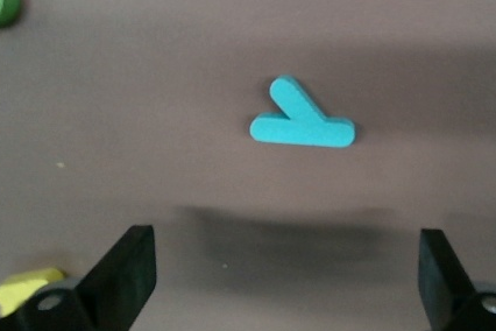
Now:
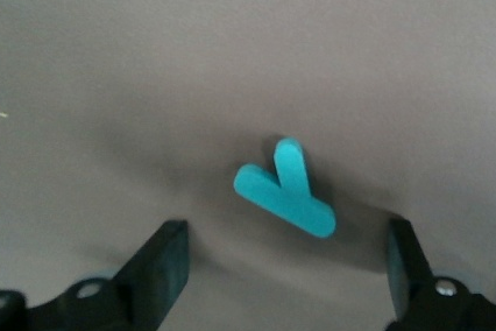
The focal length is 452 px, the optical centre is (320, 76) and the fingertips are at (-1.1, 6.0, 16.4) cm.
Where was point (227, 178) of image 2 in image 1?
[244, 132]
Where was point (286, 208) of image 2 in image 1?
[305, 136]
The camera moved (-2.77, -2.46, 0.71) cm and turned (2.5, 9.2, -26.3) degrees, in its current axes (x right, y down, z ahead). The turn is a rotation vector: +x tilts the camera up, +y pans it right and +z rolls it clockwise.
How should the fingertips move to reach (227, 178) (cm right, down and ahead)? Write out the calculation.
Same point in image 1: (244, 132)
Lens distortion: small
Corrected for the turn = (244, 132) rotated by (-2.5, -9.2, 26.3) degrees = (146, 96)
Parallax in y = 96 - 178 = -82 px
Pixels from centre = 96 - 76 = 20 px
Depth = (focal length · move down - pixels from centre · move ahead) / parallax = (452 · (-2.46) - 20 · 0.71) / (-82) = (-1111.92 - 14.2) / (-82) = -1126.12 / (-82) = 13.7 cm
Right of the camera = (x - centre x) · depth / focal length = (227 - 320) · 13.7 / 452 = -2.8 cm
Down from the camera = (y - centre y) · depth / focal length = (178 - 76) · 13.7 / 452 = 3.1 cm
From the fingertips = (right, down, depth) - fingertips = (-2.8, 3.1, 13.7) - (-1.1, 6.0, 16.4) = (-1.7, -2.9, -2.7) cm
Between the fingers? no
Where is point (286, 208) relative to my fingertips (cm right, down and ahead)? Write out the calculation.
Same point in image 1: (305, 136)
Lens distortion: small
Corrected for the turn = (305, 136) rotated by (-2.5, -9.2, 26.3) degrees = (203, 127)
Parallax in x = 203 - 286 = -83 px
Pixels from centre = 203 - 320 = -117 px
Depth = (focal length · move right - pixels from centre · move ahead) / parallax = (452 · (-2.77) - (-117) · 0.71) / (-83) = (-1252.04 - (-83.07)) / (-83) = -1168.97 / (-83) = 14.1 cm
Right of the camera = (x - centre x) · depth / focal length = (286 - 320) · 14.1 / 452 = -1.1 cm
Down from the camera = (y - centre y) · depth / focal length = (208 - 76) · 14.1 / 452 = 4.1 cm
From the fingertips = (right, down, depth) - fingertips = (-1.1, 4.1, 14.1) - (-1.1, 6.0, 16.4) = (0.0, -1.9, -2.3) cm
Between the fingers? no
